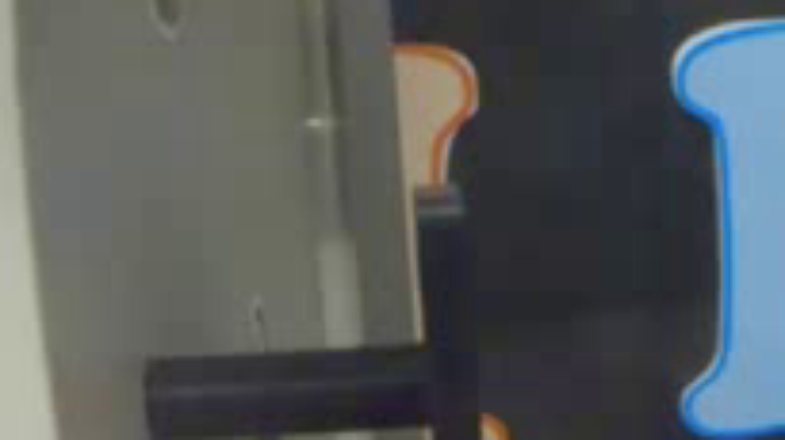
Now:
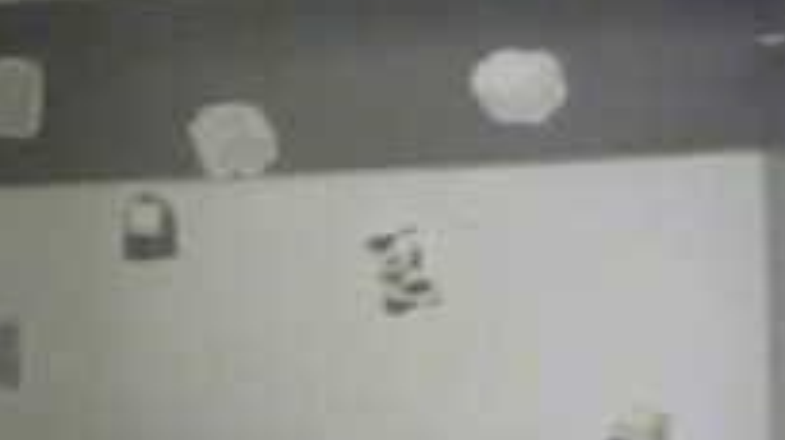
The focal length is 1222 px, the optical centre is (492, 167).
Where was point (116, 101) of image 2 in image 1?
out of view
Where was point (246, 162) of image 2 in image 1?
out of view
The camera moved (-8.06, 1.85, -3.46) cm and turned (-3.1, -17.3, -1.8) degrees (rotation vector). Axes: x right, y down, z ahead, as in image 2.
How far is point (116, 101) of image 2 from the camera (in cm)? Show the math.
In image 1: out of view, so can't triangulate
Estimated depth ≈ 69.0 cm
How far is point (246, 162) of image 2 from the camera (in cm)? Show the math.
In image 1: out of view, so can't triangulate
Estimated depth ≈ 69.3 cm
